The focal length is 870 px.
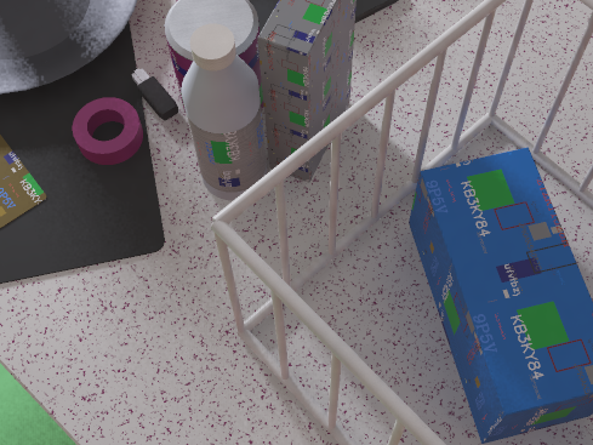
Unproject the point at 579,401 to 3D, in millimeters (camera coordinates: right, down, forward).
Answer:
(191, 121, 581)

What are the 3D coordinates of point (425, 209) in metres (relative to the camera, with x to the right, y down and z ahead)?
(0.097, -0.010, 0.652)

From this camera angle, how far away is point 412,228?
0.708 meters

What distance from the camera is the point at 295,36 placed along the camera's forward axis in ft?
1.921

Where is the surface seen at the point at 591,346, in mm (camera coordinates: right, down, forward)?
(198, 83, 579)

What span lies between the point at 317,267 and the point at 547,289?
185 mm

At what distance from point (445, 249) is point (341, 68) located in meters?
0.175

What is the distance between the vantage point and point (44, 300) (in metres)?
0.697

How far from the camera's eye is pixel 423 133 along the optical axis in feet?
2.154

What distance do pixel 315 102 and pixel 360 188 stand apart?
4.43 inches

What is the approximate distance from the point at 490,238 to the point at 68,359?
1.096 ft

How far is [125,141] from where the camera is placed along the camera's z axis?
2.416 ft

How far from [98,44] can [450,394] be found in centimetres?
43.1

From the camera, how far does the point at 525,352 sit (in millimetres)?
578

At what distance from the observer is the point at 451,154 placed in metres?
0.739

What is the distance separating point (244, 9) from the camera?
26.92 inches

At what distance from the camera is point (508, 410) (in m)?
0.561
